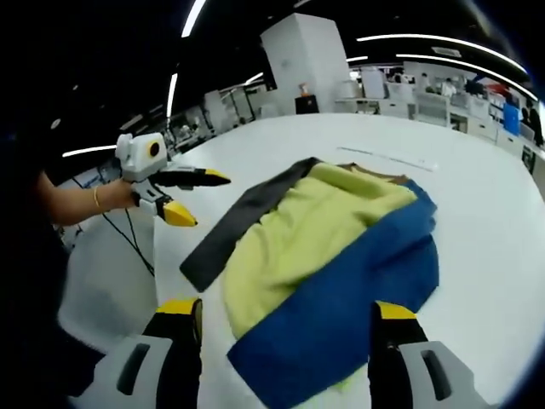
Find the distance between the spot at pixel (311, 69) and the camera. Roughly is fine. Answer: 81in
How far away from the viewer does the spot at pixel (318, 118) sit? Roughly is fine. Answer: 39in
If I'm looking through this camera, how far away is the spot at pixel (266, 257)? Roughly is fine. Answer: 9in
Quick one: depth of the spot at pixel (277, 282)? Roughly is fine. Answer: 7in
